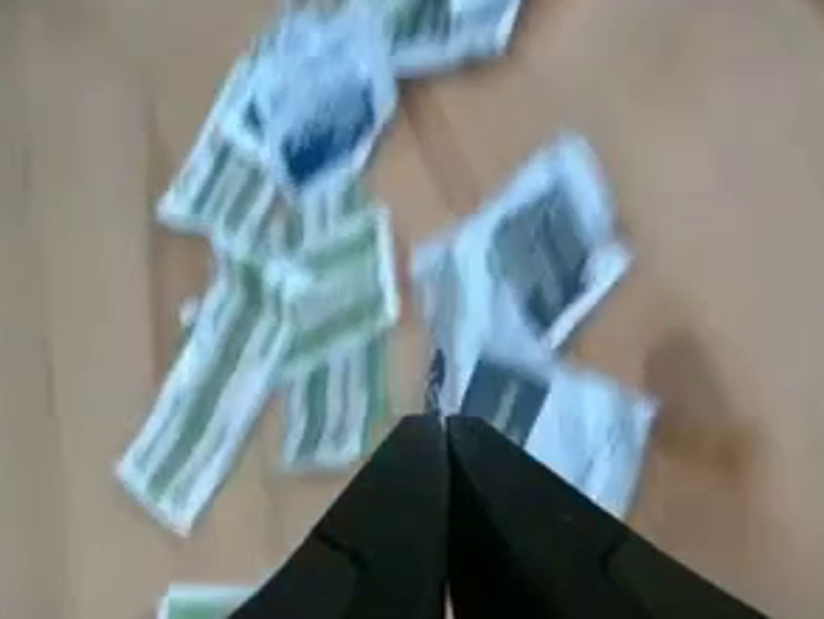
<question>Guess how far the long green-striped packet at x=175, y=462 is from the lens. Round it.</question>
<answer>roughly 0.27 m</answer>
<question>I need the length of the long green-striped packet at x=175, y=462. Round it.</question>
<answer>roughly 0.08 m</answer>
